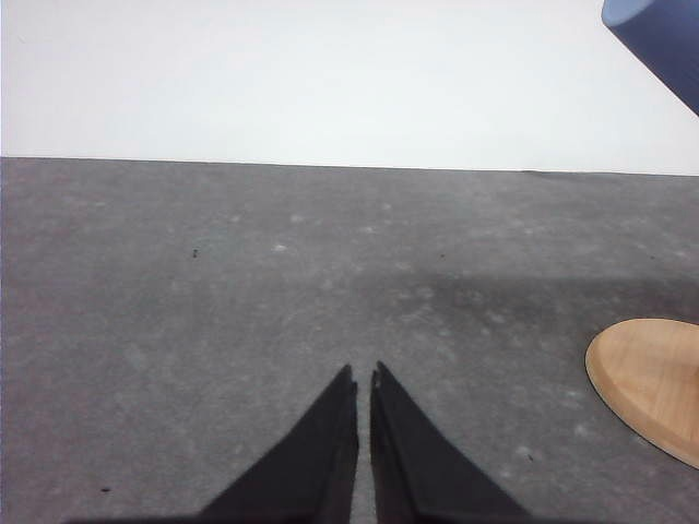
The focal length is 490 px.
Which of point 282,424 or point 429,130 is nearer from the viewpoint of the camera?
point 282,424

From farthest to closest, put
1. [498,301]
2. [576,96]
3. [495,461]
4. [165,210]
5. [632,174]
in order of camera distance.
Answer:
[632,174] → [576,96] → [165,210] → [498,301] → [495,461]

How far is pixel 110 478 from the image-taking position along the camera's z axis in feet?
0.81

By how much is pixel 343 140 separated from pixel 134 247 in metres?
0.35

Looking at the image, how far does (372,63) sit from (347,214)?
0.23 m

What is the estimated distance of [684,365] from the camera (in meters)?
0.34

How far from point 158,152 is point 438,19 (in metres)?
0.42

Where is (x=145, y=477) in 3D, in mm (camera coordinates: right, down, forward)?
(-109, 109, 250)

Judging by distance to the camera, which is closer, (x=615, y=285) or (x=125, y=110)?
(x=615, y=285)

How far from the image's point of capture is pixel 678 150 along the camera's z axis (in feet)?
2.59

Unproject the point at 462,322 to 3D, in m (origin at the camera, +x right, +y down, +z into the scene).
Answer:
(0.079, 0.049, 0.394)

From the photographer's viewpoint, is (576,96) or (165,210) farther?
(576,96)

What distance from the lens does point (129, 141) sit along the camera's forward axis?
0.68 metres

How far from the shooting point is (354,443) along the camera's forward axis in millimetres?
106

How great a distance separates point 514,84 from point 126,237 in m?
0.55

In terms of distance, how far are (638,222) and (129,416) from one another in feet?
1.96

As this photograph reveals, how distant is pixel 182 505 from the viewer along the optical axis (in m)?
0.24

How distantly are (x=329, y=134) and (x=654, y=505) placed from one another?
0.58 metres

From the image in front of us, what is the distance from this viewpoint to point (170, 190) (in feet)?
1.97

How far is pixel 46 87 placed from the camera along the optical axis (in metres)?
0.63

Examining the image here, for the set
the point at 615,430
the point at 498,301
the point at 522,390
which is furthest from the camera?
the point at 498,301

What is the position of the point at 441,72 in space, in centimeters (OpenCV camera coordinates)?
(10.8, -26.1, 68.7)

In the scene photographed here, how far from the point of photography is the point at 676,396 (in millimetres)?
314
